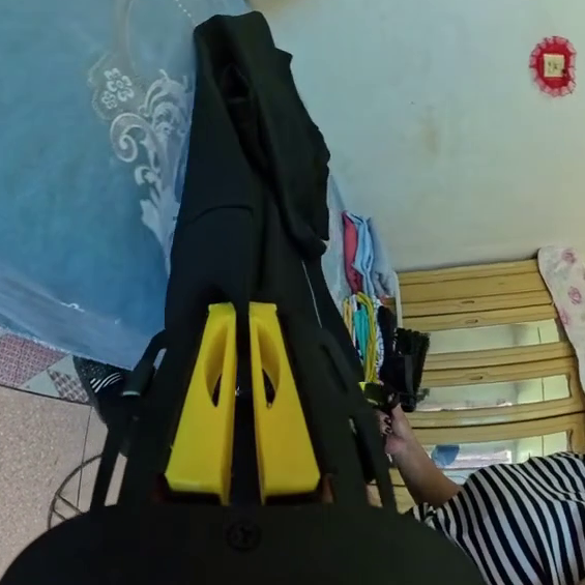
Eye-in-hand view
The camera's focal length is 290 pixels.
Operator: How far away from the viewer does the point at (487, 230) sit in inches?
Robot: 71.9 in
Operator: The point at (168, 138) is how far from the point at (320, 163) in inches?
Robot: 22.4 in
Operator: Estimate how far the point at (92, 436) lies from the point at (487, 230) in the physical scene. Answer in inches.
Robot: 97.3 in
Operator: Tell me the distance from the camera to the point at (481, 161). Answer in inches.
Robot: 51.9 in
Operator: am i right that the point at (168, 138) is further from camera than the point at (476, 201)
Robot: Nope
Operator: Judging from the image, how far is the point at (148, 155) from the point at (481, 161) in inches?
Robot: 65.6 in
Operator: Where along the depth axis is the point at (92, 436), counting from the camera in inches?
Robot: 27.0 in
